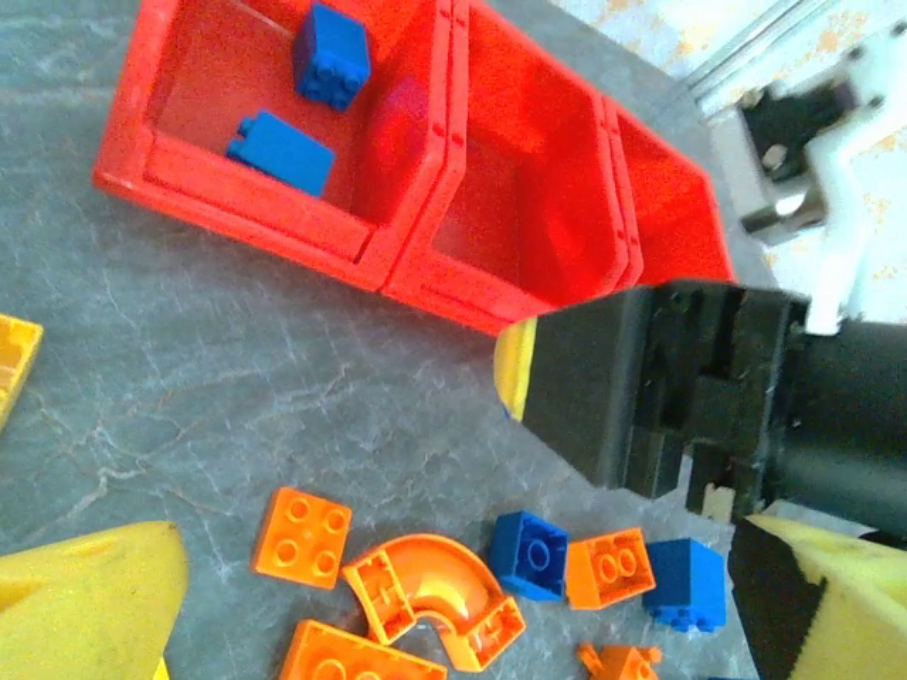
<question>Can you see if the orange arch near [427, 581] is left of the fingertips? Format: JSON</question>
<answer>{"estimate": true}</answer>
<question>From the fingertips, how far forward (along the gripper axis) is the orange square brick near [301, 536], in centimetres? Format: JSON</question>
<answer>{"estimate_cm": 8.9}</answer>
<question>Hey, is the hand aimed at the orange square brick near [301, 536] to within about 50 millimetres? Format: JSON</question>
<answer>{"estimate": false}</answer>
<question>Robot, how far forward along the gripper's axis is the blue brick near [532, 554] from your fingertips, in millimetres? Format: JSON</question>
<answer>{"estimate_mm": 129}</answer>
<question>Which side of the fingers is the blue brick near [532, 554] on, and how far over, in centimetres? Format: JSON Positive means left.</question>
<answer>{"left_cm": -3.8}</answer>
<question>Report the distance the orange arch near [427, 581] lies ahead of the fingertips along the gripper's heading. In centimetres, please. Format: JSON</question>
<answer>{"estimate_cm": 9.7}</answer>
